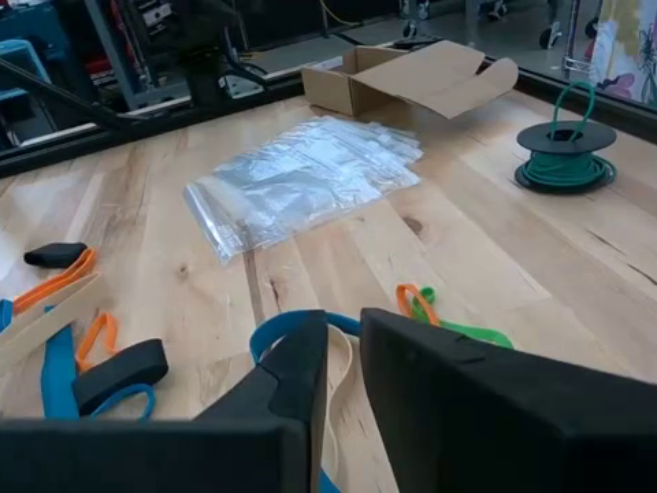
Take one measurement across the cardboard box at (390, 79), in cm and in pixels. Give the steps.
True size ~ 26.2 cm
Edges: (303, 79), (516, 79)
Size in pixels = 516 - 303 = 213 px
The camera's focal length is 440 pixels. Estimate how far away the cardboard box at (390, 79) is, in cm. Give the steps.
Depth = focal length * true size / size in pixels = 440 * 26.2 / 213 = 54.1 cm
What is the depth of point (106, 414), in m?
0.253
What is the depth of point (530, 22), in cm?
341.2
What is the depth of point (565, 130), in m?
0.346
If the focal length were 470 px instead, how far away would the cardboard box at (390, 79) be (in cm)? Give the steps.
Depth = focal length * true size / size in pixels = 470 * 26.2 / 213 = 57.8 cm
